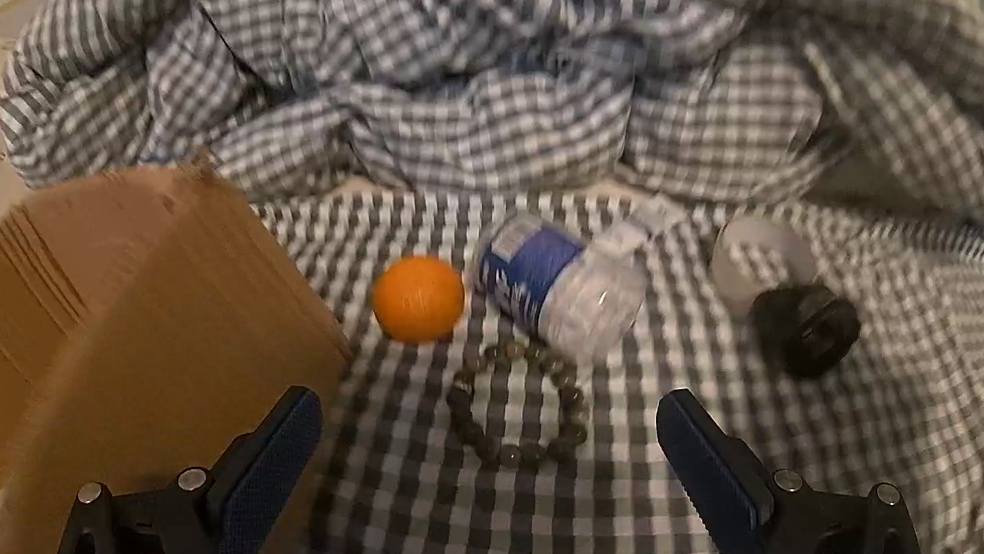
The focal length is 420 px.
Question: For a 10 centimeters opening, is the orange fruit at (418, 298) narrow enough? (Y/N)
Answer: Y.

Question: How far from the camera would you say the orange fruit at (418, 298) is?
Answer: The camera is 23.8 centimeters from the orange fruit at (418, 298).

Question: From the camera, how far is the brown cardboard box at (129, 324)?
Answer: 8.5 centimeters from the camera.

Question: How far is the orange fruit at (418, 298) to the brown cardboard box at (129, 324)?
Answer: About 16.4 centimeters apart.

